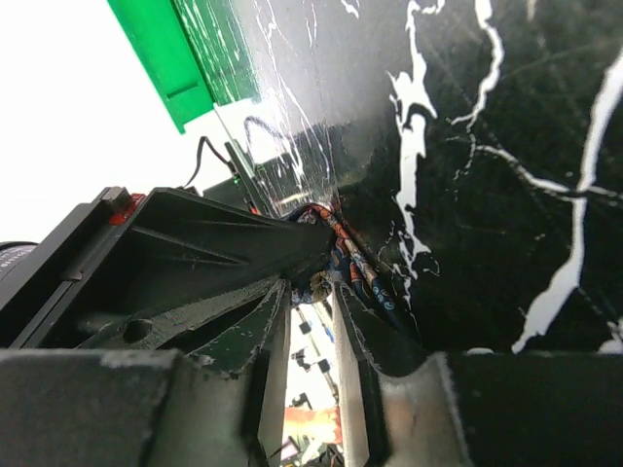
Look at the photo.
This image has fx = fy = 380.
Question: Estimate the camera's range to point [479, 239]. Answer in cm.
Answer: roughly 6.4 cm

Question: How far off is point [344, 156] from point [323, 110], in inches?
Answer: roughly 0.6 in

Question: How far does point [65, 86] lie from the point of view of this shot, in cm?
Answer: roughly 74.5 cm

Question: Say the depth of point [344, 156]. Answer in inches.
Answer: roughly 4.3 in

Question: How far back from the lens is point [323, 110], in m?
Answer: roughly 0.109 m

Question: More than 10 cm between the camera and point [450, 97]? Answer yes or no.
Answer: no

